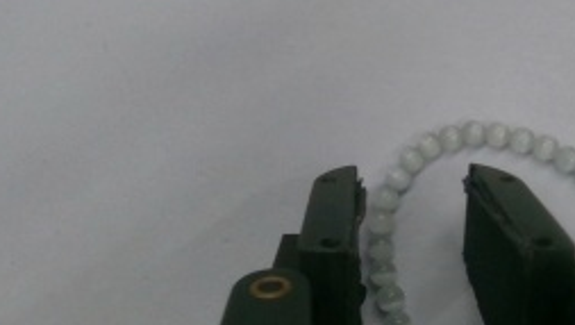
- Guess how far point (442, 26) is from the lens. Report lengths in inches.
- approximately 5.1 inches
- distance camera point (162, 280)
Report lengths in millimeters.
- approximately 115 millimeters
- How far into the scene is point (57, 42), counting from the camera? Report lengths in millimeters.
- approximately 147 millimeters
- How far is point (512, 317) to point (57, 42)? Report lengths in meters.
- approximately 0.136 meters
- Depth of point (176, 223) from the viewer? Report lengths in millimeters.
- approximately 120 millimeters
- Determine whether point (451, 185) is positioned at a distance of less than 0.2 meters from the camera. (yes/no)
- yes
